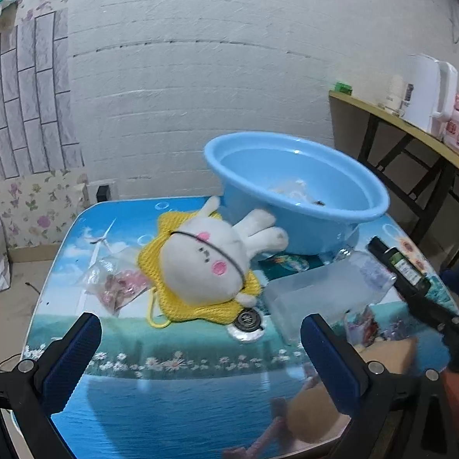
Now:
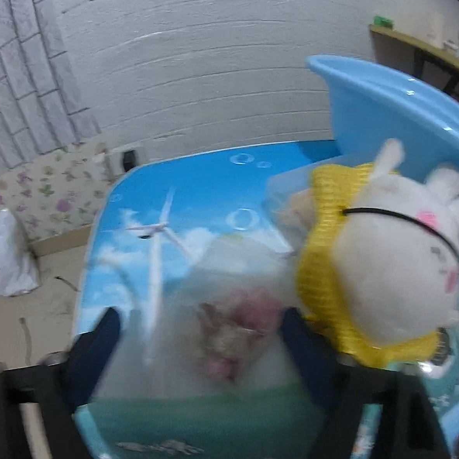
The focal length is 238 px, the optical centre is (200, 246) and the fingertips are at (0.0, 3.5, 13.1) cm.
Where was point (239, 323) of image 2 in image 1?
[123, 285]
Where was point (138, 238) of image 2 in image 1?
[88, 243]
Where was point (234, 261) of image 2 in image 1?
[132, 257]
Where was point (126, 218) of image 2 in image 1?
[85, 232]
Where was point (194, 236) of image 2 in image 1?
[117, 245]
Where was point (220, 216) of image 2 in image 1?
[135, 237]
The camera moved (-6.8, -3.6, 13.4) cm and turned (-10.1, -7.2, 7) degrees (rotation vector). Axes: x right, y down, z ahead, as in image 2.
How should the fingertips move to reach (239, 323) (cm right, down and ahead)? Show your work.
Match in image 1: (123, 285)
Lens distortion: too large to triangulate
Depth by eye ≈ 12.3 cm
Right of the camera ≈ 2.1 cm
Down from the camera ≈ 4.2 cm
Offset = (right, down, depth) - fingertips = (2.1, 4.2, 12.3) - (0.0, 3.5, 13.1) = (2.1, 0.7, -0.8) cm
If I closed now, would that point be between the fingertips? maybe
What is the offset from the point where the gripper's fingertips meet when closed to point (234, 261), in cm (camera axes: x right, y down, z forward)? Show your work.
Match in image 1: (132, 257)
Lens distortion: small
Without the rotation = (132, 257) rotated by (10.1, 7.2, -7) degrees = (162, 221)
Parallax in x = 162 - 234 = -72 px
Pixels from centre = 162 - 200 = -38 px
Depth = (focal length × move right - pixels from centre × move ahead) / parallax = (238 × (-6.8) - (-38) × 13.4) / (-72) = (-1618.4 - (-509.2)) / (-72) = -1109.2 / (-72) = 15.4 cm
Right of the camera = (x - centre x) × depth / focal length = (234 - 200) × 15.4 / 238 = 2.2 cm
Down from the camera = (y - centre y) × depth / focal length = (261 - 246) × 15.4 / 238 = 1.0 cm
Offset = (right, down, depth) - fingertips = (2.2, 1.0, 15.4) - (0.0, 3.5, 13.1) = (2.2, -2.5, 2.3) cm
If I closed now, would that point be between the fingertips? no
